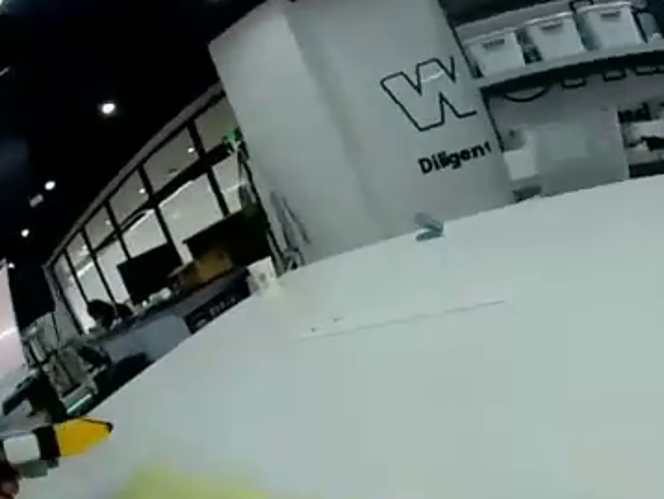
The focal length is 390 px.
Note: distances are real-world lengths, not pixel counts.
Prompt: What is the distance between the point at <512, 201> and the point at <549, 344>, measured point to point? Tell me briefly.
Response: Close to 242.2 cm.

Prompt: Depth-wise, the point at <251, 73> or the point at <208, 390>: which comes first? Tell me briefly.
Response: The point at <208, 390> is in front.

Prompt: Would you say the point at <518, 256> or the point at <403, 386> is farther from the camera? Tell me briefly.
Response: The farther one is the point at <518, 256>.

